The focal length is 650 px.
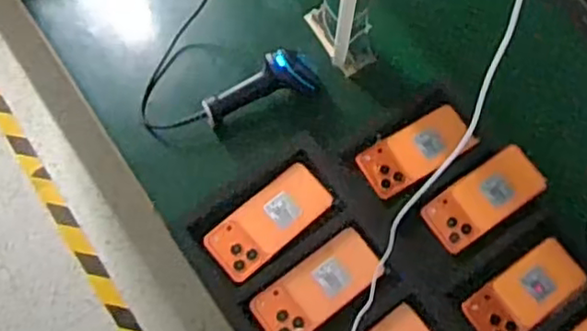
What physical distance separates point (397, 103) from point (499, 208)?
212 millimetres

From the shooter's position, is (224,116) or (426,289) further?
(224,116)

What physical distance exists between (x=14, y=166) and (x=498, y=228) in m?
1.35

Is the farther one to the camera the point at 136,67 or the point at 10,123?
the point at 10,123

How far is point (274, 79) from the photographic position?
0.90m

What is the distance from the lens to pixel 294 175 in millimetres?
865

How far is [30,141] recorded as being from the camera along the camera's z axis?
70.47 inches

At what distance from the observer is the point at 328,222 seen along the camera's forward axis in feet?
2.76

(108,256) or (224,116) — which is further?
(108,256)

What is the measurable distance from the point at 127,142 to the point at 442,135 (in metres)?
0.46

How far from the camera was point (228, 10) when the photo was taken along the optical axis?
1.00 meters

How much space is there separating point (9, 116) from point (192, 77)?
103.6 cm

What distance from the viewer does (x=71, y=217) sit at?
1686 millimetres

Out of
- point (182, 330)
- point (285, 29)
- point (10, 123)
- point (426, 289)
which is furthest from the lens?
point (10, 123)

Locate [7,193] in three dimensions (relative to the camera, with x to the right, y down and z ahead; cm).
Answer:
(-72.6, 6.9, 173.0)

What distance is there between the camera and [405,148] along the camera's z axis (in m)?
0.91

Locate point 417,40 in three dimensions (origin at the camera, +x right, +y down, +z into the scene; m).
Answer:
(0.183, -0.184, 0.939)

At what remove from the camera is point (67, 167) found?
175.1 centimetres

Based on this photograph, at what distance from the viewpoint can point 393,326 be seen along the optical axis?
78.7 cm

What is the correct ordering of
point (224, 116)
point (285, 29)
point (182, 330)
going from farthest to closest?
1. point (182, 330)
2. point (285, 29)
3. point (224, 116)

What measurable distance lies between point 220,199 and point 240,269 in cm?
9.7

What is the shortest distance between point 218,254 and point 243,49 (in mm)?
348

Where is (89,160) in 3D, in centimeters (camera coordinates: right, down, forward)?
(-53.3, -1.3, 176.2)
